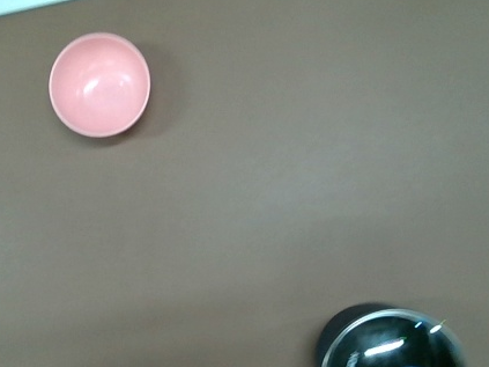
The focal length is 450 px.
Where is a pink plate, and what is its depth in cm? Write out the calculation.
Location: (99, 75)
Edges: (99, 32), (99, 137)
Size in pixels = 137 - 32 = 105 px
Real size ~ 14.4 cm
Distance = focal length * real size / size in pixels = 450 * 14.4 / 105 = 61.7 cm
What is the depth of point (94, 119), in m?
0.643
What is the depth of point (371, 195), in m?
0.625
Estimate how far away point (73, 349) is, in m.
0.660
